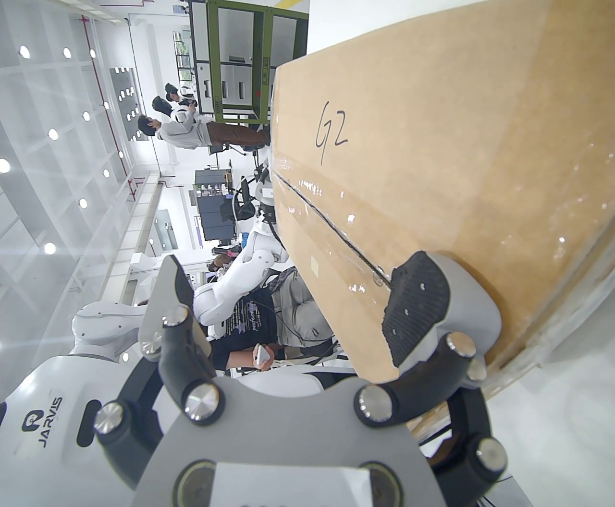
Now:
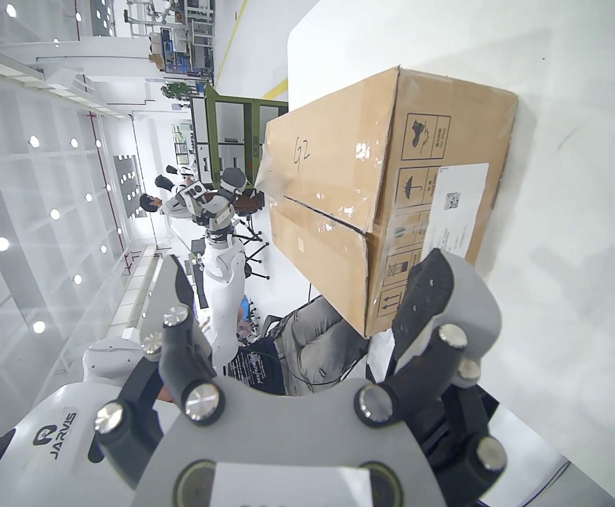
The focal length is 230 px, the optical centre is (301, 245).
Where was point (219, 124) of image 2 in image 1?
[223, 37]
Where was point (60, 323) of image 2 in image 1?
[70, 245]
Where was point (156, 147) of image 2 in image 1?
[155, 58]
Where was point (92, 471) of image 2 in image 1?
[82, 457]
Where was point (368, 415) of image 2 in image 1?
on the gripper
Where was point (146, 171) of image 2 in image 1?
[145, 88]
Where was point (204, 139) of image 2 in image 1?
[205, 56]
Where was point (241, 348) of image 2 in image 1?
[242, 297]
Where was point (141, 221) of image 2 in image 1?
[143, 145]
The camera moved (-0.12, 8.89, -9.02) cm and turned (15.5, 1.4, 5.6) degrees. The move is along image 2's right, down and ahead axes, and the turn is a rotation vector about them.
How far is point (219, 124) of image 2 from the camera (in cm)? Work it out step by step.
Same point in image 1: (223, 37)
Lens distortion: too large to triangulate
Estimated depth ~ 184.8 cm
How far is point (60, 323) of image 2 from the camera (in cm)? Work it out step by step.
Same point in image 1: (70, 245)
Lens distortion: too large to triangulate
Estimated depth ~ 389.1 cm
